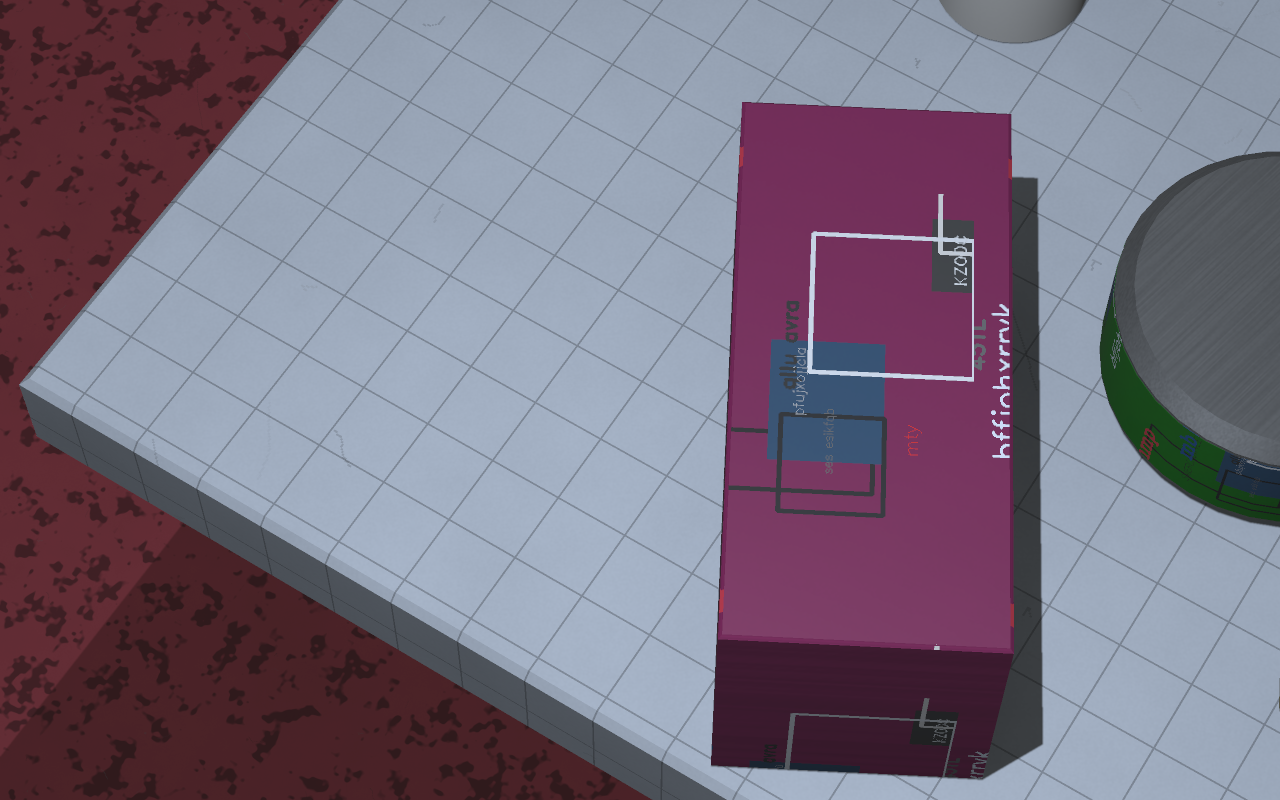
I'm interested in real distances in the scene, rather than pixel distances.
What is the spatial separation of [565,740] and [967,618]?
125mm

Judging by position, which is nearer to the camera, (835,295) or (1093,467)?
(835,295)

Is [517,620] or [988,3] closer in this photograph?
[517,620]

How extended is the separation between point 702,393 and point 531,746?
96.2 cm

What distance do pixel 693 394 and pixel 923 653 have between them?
0.413ft

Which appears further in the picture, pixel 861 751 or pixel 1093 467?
pixel 1093 467

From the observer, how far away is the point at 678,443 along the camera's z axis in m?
0.747

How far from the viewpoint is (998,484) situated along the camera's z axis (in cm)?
66.4

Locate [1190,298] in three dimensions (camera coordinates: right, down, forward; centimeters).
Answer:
(12.6, -2.3, 72.5)

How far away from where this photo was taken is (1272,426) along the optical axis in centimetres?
70.9

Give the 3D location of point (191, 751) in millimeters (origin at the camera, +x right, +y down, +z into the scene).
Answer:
(-239, 187, 1693)

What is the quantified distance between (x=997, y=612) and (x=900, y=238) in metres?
0.091

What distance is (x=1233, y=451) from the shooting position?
2.332 ft

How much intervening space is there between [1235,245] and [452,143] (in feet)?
0.637

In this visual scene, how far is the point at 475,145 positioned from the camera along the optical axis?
78.7cm

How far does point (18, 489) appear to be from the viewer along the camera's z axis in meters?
1.768

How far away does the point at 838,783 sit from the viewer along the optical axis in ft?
2.314

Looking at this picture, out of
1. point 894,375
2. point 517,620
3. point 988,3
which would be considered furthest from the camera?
point 988,3

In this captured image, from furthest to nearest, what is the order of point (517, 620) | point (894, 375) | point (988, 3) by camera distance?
point (988, 3) > point (517, 620) > point (894, 375)

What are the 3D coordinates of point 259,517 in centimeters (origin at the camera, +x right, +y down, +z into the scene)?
(-8.8, 2.7, 73.8)

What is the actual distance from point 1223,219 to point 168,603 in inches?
42.69

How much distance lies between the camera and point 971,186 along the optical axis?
0.700 m

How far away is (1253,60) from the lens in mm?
800
